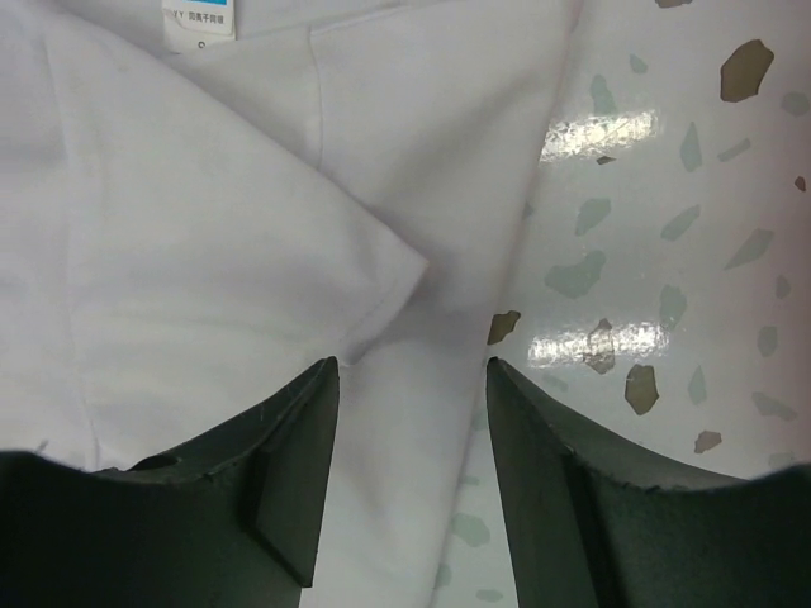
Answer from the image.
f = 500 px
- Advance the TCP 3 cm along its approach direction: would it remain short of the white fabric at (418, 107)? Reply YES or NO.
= YES
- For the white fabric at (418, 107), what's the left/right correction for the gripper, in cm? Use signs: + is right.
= 0.2
